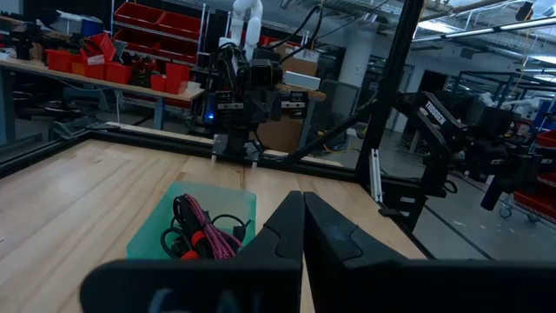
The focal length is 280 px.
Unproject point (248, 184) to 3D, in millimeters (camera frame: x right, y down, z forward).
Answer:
(-73, 57, 645)

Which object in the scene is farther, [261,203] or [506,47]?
[506,47]

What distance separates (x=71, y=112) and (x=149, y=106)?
97.8cm

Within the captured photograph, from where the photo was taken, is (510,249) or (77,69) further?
(510,249)

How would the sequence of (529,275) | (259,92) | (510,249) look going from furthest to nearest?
(510,249)
(259,92)
(529,275)

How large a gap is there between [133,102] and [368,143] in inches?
151.45

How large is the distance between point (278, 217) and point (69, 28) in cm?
379.1

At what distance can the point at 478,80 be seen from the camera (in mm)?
4910

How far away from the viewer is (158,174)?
23.34 inches

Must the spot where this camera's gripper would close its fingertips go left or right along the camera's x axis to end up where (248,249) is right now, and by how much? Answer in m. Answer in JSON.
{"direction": "left", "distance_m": 0.017}

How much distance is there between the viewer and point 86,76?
2.113m

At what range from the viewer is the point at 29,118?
10.441 feet

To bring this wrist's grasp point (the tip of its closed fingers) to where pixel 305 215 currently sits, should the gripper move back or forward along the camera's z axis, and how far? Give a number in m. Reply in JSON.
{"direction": "back", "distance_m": 0.024}

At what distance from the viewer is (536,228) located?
330.9cm

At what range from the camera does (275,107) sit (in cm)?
55.5

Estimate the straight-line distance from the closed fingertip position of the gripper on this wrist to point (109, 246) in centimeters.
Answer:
35.2

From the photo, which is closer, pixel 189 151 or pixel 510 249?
pixel 189 151

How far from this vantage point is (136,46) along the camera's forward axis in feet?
11.358

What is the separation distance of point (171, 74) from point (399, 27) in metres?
1.862

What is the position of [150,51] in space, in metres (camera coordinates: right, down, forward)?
(-1.645, -1.374, 3.560)

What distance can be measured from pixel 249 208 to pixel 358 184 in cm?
39.9

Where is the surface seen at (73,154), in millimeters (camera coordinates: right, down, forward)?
(-442, -11, 596)

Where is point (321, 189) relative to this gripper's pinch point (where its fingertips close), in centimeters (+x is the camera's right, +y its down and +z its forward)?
(9.6, 5.8, 60.6)

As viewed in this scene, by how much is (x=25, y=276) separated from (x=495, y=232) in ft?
12.228

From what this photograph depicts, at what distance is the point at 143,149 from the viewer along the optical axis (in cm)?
70.6

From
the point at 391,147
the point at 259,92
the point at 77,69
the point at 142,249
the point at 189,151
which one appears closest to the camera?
the point at 142,249

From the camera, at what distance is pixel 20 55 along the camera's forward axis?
92.77 inches
